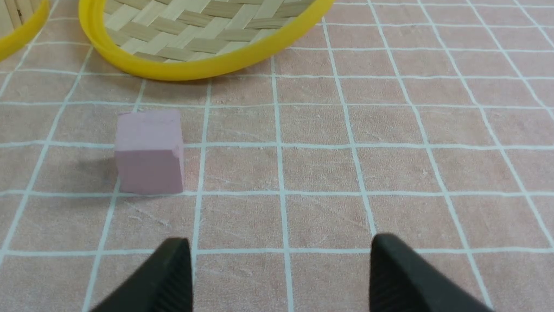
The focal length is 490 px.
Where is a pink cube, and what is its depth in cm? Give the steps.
Location: (149, 156)
Endpoints: (147, 111), (150, 194)
Size in pixels = sqrt((150 - 147)**2 + (194 - 111)**2) = 83 px
True size ~ 4.7 cm
Distance = focal length * true size / size in pixels = 490 * 4.7 / 83 = 27.7 cm
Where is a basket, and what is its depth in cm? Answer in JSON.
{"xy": [195, 6], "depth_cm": 41.5}
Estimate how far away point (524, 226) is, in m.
0.27
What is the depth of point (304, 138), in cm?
32.2
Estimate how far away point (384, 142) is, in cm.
32.2
